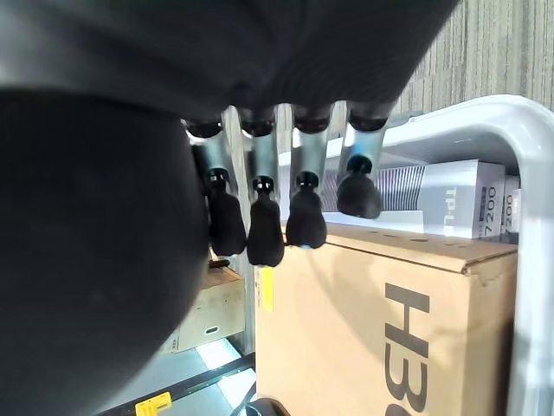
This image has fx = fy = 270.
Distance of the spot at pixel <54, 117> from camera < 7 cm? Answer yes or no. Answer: yes
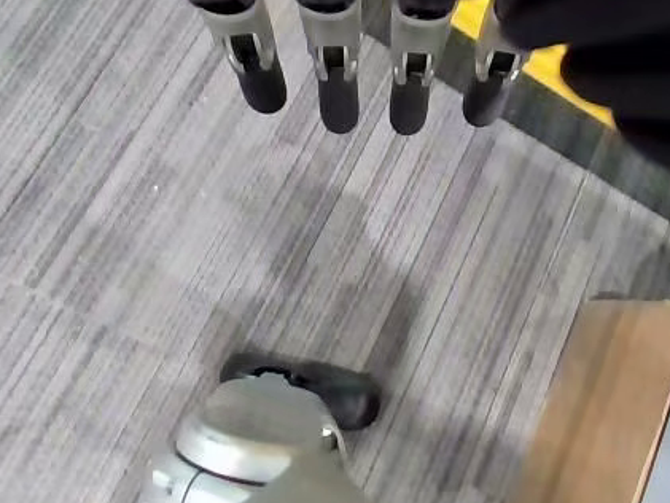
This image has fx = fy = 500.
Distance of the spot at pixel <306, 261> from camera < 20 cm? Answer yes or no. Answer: no
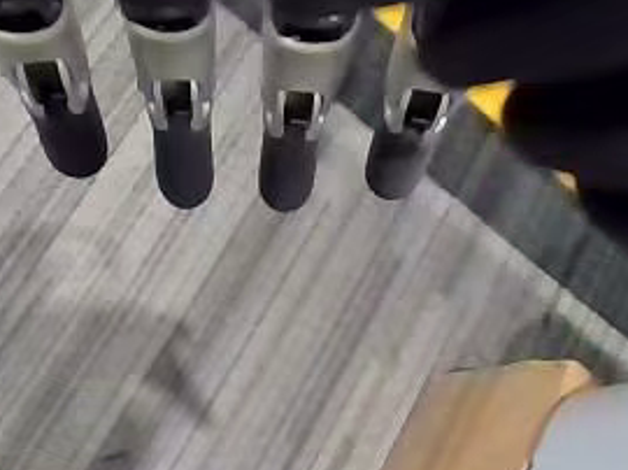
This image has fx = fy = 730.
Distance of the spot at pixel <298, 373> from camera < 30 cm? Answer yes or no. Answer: no
